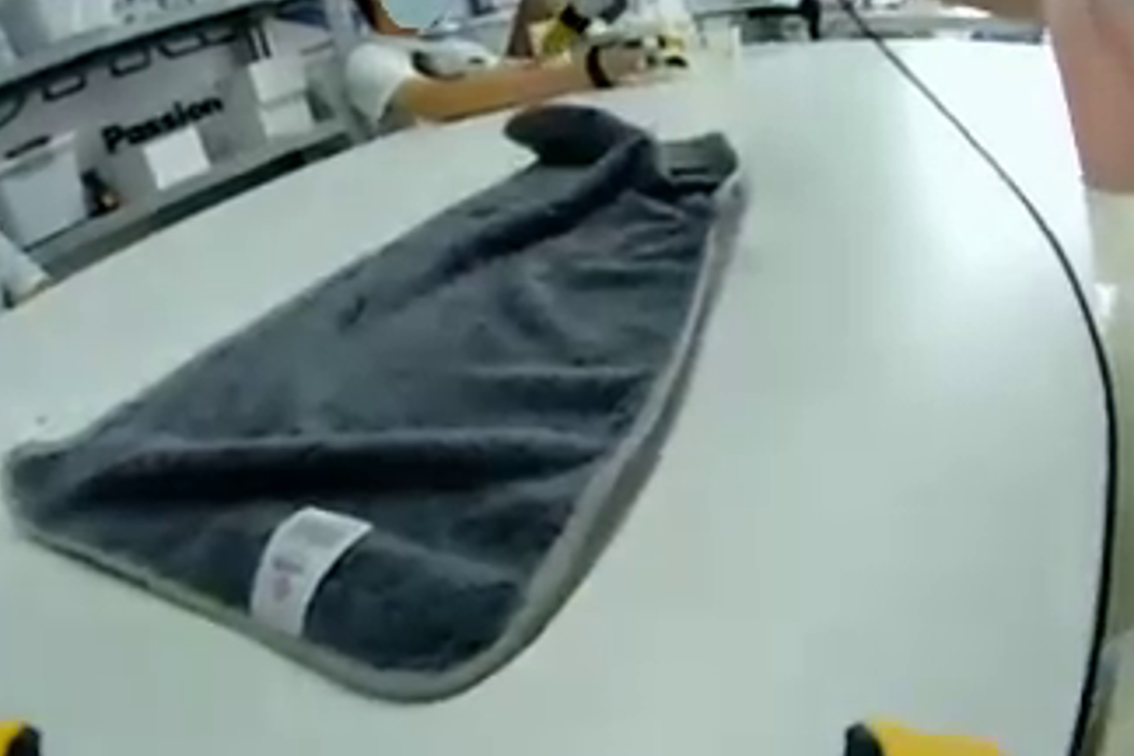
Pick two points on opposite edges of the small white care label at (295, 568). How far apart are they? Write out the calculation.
Actual size ≈ 4.9 cm
Endpoints: (260, 621), (333, 513)
Apparent size = sqrt((333 - 260)^2 + (621 - 513)^2) = 130 px
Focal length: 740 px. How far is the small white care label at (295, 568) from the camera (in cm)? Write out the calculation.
Distance = focal length * actual size / apparent size = 740 * 4.9 / 130 = 27.9 cm
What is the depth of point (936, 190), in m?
0.49
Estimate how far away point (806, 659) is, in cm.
18.7
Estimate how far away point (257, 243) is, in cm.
81.6
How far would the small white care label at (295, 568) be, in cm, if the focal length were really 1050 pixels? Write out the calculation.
Distance = focal length * actual size / apparent size = 1050 * 4.9 / 130 = 39.6 cm
